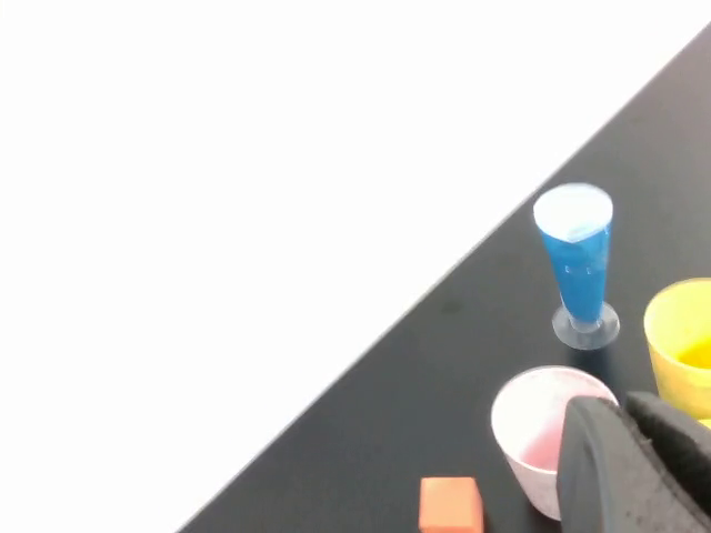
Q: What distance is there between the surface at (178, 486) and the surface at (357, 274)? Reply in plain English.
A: It comes to 23.9 centimeters.
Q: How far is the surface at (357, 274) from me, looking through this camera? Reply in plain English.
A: The surface at (357, 274) sits about 62.8 centimeters away.
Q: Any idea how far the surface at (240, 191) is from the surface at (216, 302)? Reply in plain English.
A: approx 9.0 centimeters
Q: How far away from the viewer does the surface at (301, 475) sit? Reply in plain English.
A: 57.6 centimeters or so.
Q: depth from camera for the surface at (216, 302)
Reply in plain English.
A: I'd say 52.8 centimeters.
